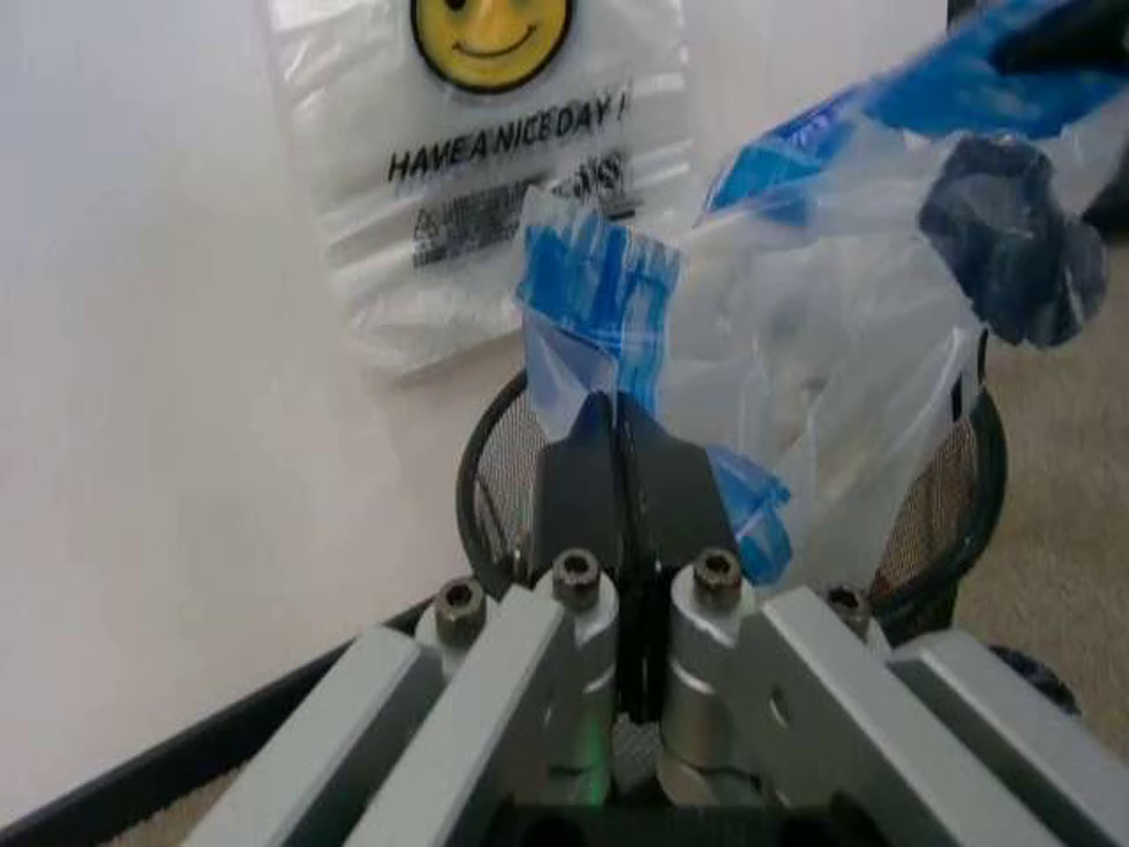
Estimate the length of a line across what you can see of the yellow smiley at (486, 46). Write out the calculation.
Real size ≈ 11.2 cm
Endpoints: (418, 46), (560, 46)
Size in pixels = 560 − 418 = 142 px
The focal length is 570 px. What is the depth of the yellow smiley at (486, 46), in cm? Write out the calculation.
Distance from the camera = focal length × real size ÷ size in pixels = 570 × 11.2 ÷ 142 = 45.0 cm
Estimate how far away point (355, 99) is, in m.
0.405
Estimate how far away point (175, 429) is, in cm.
44.8
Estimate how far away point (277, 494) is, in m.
0.489
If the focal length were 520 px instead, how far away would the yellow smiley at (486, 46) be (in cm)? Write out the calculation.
Distance from the camera = focal length × real size ÷ size in pixels = 520 × 11.2 ÷ 142 = 41.0 cm
